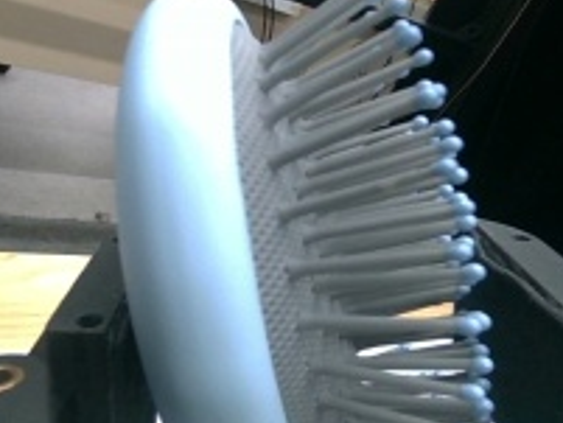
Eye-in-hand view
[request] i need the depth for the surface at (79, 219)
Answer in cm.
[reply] 143.4 cm or so.
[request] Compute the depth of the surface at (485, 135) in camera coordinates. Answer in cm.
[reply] 139.3 cm, roughly.
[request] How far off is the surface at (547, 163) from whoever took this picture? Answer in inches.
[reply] I'd estimate 54.7 in.
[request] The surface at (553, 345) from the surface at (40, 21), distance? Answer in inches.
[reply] 50.9 in or so.
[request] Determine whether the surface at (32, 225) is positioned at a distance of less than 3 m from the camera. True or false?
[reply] True
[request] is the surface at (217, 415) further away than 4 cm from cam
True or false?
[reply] True
